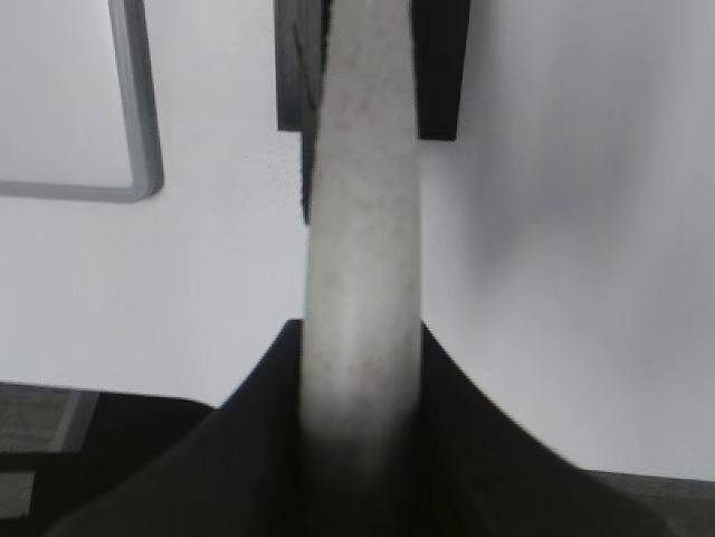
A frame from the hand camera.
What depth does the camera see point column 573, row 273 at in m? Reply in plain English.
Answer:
0.263 meters or so.
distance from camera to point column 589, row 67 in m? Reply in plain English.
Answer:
Somewhere near 0.223 meters.
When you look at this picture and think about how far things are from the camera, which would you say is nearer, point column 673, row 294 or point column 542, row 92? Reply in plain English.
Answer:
Point column 542, row 92, it seems.
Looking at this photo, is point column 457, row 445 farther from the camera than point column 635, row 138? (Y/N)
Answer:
N.
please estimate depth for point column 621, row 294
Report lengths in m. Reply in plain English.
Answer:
Somewhere near 0.266 meters.
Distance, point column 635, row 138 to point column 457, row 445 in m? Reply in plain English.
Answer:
My estimate is 0.205 meters.
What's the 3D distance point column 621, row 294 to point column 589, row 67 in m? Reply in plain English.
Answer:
approx 0.110 meters
